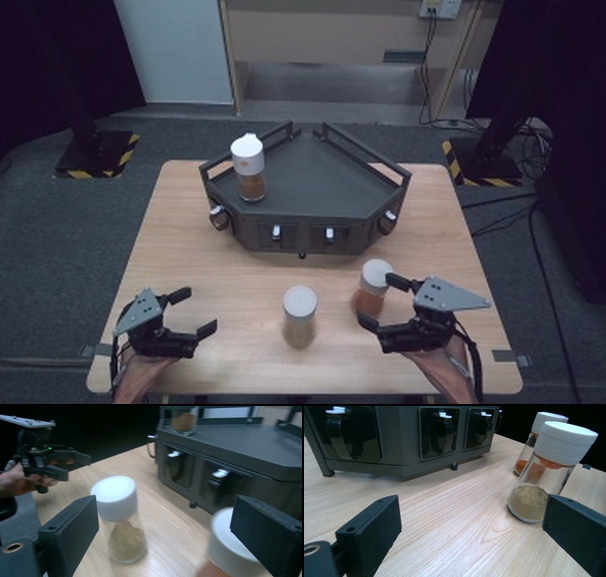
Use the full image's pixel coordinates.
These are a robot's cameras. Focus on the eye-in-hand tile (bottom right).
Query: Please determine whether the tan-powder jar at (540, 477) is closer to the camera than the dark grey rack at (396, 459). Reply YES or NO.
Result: YES
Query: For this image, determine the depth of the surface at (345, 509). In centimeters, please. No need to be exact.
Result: The camera is 20 cm from the surface at (345, 509).
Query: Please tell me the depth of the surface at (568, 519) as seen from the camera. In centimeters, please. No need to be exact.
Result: Depth: 8 cm.
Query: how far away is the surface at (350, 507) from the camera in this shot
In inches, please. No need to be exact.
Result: Somewhere near 8 in.
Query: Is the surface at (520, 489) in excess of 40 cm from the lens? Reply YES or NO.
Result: NO
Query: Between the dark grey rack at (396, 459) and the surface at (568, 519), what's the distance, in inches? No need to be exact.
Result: Roughly 9 in in a straight line.
